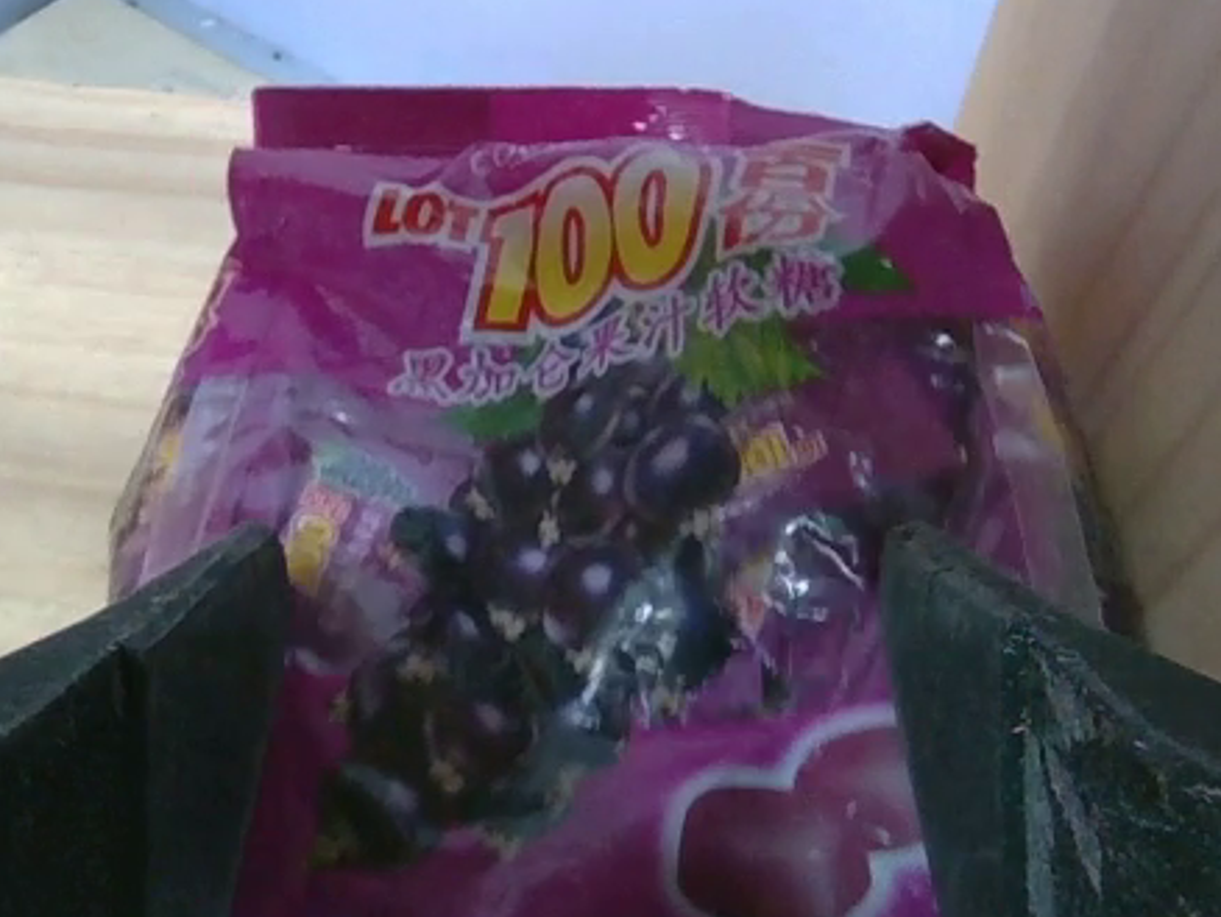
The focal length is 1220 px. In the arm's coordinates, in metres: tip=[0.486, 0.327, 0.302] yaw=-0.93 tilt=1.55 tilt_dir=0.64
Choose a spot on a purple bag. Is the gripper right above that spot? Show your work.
Purple bag: at (623, 464)
Where the gripper would land: (583, 562)
Offset right in the image ≈ 0.005 m
Offset up in the image ≈ 0.014 m
Image right, in the arm's axes = (cos(yaw), sin(yaw)) = (cos(-0.93), sin(-0.93)) = (0.598, -0.802)
Image up, in the arm's axes = (-sin(yaw), cos(yaw)) = (0.802, 0.598)
Move = offset right × image right + offset up × image up = 0.005 × (0.598, -0.802) + 0.014 × (0.802, 0.598) = (0.014, 0.004) m
Goal = tip + move = (0.486, 0.327) + (0.014, 0.004) = (0.500, 0.331) m
Length of the move = √(0.014² + 0.004²) = 0.015 m
Lined up (within 0.02 m)? 0.015 < 0.02, so yes
